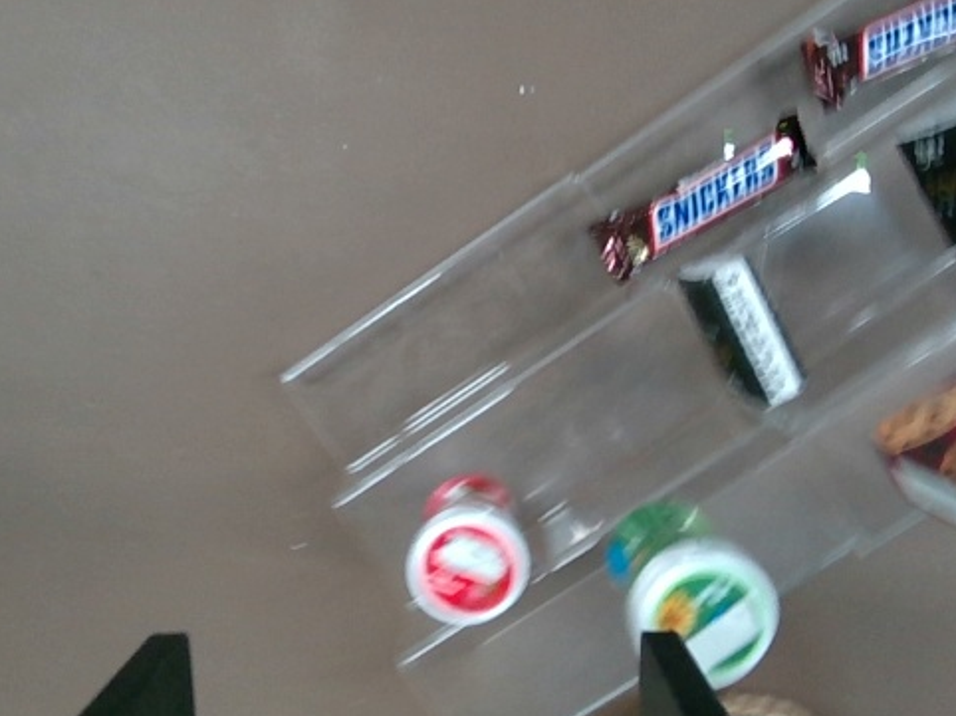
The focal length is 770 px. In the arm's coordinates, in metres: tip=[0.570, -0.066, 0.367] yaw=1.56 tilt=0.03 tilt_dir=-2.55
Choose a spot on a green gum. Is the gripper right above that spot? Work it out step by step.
Green gum: pixel (703, 607)
Going straight down, the gripper lands at: (464, 396)
Error right in the picture ≈ 0.099 m
Error up in the picture ≈ -0.055 m
Picture right, in the arm's axes = (cos(yaw), sin(yaw)) = (cos(1.56), sin(1.56)) = (0.011, 1.000)
Picture up, in the arm's axes = (-sin(yaw), cos(yaw)) = (-1.000, 0.011)
Move = error right * picture right + error up * picture up = 0.099 * (0.011, 1.000) + (-0.055) * (-1.000, 0.011) = (0.056, 0.098) m
Goal = tip + move = (0.570, -0.066) + (0.056, 0.098) = (0.626, 0.032) m
Distance to move = sqrt(0.056^2 + 0.098^2) = 0.113 m
Lined up (within 0.02 m)? 0.113 >= 0.02, so no
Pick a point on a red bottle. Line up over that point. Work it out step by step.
Red bottle: pixel (469, 554)
Going straight down, the gripper lands at: (464, 396)
Error right in the picture ≈ 0.006 m
Error up in the picture ≈ -0.053 m
Picture right, in the arm's axes = (cos(yaw), sin(yaw)) = (cos(1.56), sin(1.56)) = (0.011, 1.000)
Picture up, in the arm's axes = (-sin(yaw), cos(yaw)) = (-1.000, 0.011)
Move = error right * picture right + error up * picture up = 0.006 * (0.011, 1.000) + (-0.053) * (-1.000, 0.011) = (0.053, 0.005) m
Goal = tip + move = (0.570, -0.066) + (0.053, 0.005) = (0.623, -0.061) m
Distance to move = sqrt(0.053^2 + 0.005^2) = 0.053 m
Lined up before the move (within 0.02 m)? 0.053 >= 0.02, so no
